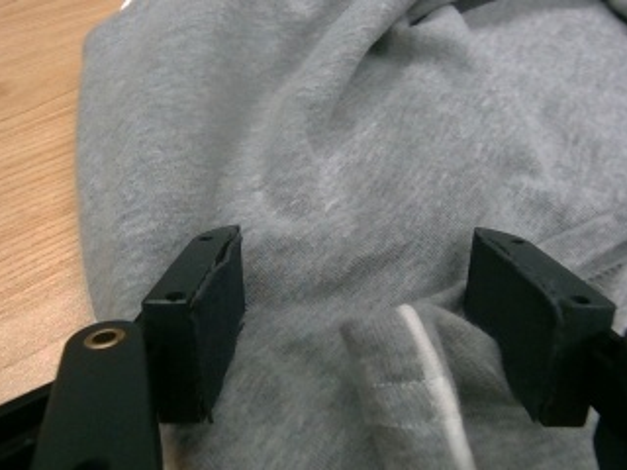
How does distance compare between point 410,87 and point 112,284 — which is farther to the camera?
point 410,87

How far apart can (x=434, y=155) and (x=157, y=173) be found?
0.237 ft

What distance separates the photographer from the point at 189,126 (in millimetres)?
107

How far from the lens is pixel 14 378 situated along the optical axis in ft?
0.330

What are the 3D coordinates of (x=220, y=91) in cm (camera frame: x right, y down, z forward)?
(-2.6, -4.1, 12.0)

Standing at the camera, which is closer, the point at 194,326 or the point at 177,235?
the point at 194,326

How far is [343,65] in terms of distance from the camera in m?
0.135

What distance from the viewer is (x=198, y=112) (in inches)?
4.36

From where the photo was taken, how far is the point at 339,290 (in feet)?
0.310

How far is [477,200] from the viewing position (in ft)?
0.353

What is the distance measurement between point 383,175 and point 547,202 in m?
0.042

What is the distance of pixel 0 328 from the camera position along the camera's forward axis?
107mm

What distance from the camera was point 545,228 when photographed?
103 millimetres

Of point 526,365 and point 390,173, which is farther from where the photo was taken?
point 390,173

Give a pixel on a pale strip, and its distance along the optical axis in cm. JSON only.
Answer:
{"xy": [428, 373], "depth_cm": 8.2}

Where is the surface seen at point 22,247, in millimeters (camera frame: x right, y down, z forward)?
(-82, 4, 119)

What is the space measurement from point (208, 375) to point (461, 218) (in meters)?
0.068

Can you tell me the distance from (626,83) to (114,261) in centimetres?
17.3
